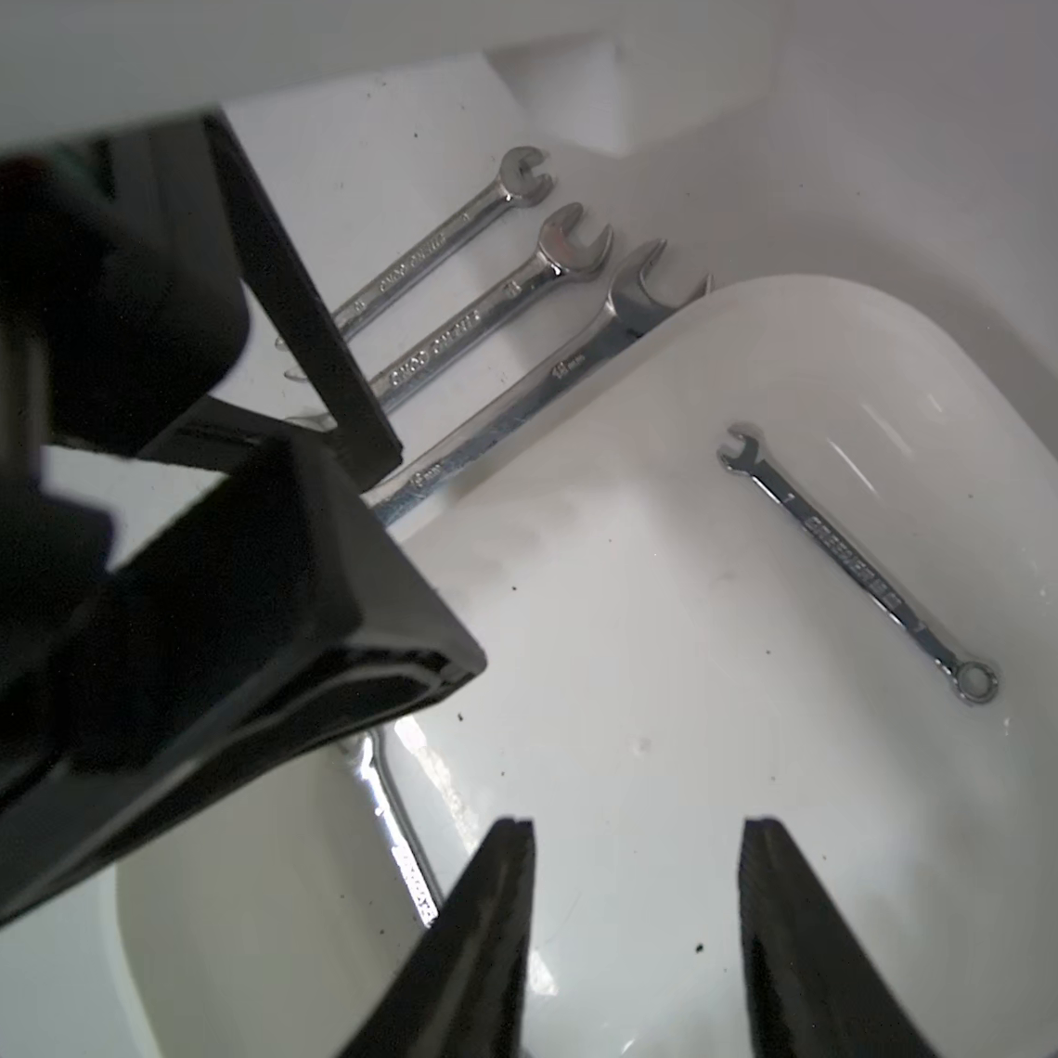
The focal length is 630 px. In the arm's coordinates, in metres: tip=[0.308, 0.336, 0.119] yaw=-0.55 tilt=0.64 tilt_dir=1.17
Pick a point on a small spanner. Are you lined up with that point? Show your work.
Small spanner: at (560, 263)
Spot straight below the gripper: (655, 729)
Offset right in the image ≈ -0.034 m
Offset up in the image ≈ 0.151 m
Image right, in the arm's axes = (cos(yaw), sin(yaw)) = (cos(-0.55), sin(-0.55)) = (0.853, -0.523)
Image up, in the arm's axes = (-sin(yaw), cos(yaw)) = (0.523, 0.853)
Move = offset right * image right + offset up * image up = -0.034 * (0.853, -0.523) + 0.151 * (0.523, 0.853) = (0.050, 0.147) m
Target = tip + move = (0.308, 0.336) + (0.050, 0.147) = (0.358, 0.483) m
Distance to move = sqrt(0.050^2 + 0.147^2) = 0.155 m
Lined up (within 0.02 m)? 0.155 >= 0.02, so no
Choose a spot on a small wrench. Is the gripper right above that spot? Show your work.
Small wrench: at (517, 189)
Spot straight below the gripper: (655, 729)
Offset right in the image ≈ -0.051 m
Offset up in the image ≈ 0.180 m
Image right, in the arm's axes = (cos(yaw), sin(yaw)) = (cos(-0.55), sin(-0.55)) = (0.853, -0.523)
Image up, in the arm's axes = (-sin(yaw), cos(yaw)) = (0.523, 0.853)
Move = offset right * image right + offset up * image up = -0.051 * (0.853, -0.523) + 0.180 * (0.523, 0.853) = (0.051, 0.180) m
Target = tip + move = (0.308, 0.336) + (0.051, 0.180) = (0.359, 0.516) m
Distance to move = sqrt(0.051^2 + 0.180^2) = 0.187 m
Lined up (within 0.02 m)? 0.187 >= 0.02, so no
